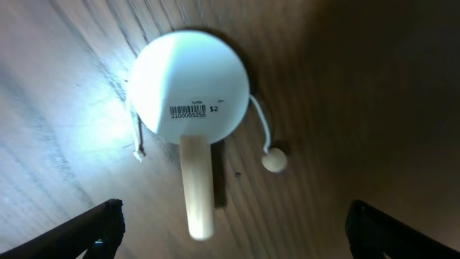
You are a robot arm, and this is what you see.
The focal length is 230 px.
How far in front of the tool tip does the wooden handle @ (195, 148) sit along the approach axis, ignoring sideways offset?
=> The wooden handle @ (195, 148) is 2.4 cm ahead.
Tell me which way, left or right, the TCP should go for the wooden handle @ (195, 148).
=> From what I can see, left.
